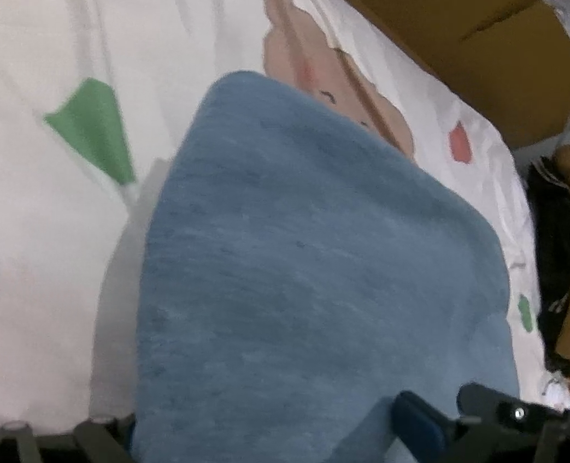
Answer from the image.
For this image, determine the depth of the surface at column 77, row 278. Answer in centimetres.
The z-distance from the camera to the surface at column 77, row 278 is 14.2 centimetres.
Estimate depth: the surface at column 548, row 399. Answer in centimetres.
The z-distance from the camera to the surface at column 548, row 399 is 44.7 centimetres.
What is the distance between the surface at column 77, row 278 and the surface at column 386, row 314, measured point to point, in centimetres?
In the real scene, the surface at column 77, row 278 and the surface at column 386, row 314 are separated by 12.6 centimetres, point to point.
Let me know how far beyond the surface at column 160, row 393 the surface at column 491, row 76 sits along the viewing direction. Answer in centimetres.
Measured from the camera, the surface at column 491, row 76 sits behind the surface at column 160, row 393 by 40.4 centimetres.
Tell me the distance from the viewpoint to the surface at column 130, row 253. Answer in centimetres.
Seen from the camera, the surface at column 130, row 253 lies at a depth of 16.1 centimetres.
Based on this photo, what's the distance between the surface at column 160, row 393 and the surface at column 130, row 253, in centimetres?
The distance of the surface at column 160, row 393 from the surface at column 130, row 253 is about 7.0 centimetres.
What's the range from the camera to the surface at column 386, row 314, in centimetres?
The camera is separated from the surface at column 386, row 314 by 16.5 centimetres.
